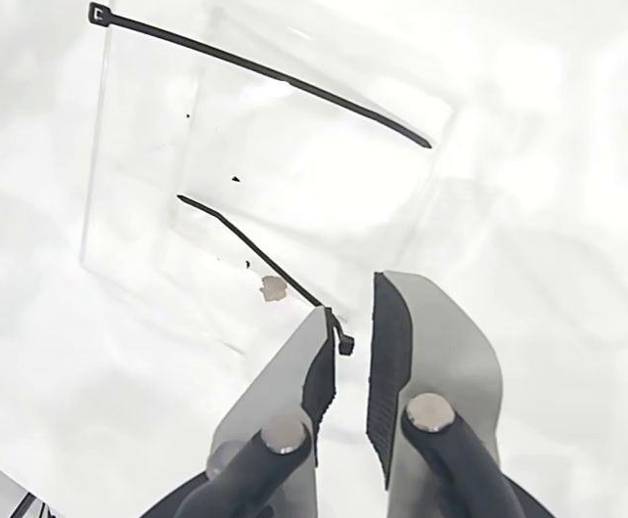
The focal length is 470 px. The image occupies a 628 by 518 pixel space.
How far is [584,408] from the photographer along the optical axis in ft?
0.507

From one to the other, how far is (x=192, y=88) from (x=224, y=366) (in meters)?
0.115

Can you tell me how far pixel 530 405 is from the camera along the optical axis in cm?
16.2

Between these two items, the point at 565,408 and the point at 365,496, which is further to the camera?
the point at 365,496

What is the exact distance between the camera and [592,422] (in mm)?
155

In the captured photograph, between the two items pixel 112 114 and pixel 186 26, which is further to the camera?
pixel 112 114

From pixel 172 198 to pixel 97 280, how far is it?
0.062 metres

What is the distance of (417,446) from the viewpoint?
75 mm

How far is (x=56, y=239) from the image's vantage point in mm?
220

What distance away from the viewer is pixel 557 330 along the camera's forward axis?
0.491ft

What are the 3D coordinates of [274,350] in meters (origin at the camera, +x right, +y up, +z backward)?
(-0.018, -0.040, -0.197)

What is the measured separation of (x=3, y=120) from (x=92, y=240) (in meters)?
0.061

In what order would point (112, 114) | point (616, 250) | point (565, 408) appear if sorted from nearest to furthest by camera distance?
point (616, 250)
point (565, 408)
point (112, 114)

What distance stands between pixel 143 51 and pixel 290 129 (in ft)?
0.198

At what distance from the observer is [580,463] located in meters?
0.162

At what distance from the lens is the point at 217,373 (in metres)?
0.213

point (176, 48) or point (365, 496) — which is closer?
point (176, 48)

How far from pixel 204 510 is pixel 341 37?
131 mm

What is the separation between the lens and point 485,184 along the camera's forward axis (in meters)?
0.143

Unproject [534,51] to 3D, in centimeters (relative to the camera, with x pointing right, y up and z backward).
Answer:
(6.0, 5.7, -12.6)

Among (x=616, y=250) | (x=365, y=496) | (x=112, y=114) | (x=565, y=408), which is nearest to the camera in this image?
(x=616, y=250)

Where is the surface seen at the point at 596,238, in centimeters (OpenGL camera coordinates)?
(8.5, 0.5, -13.6)

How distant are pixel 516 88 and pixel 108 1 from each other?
0.464 feet
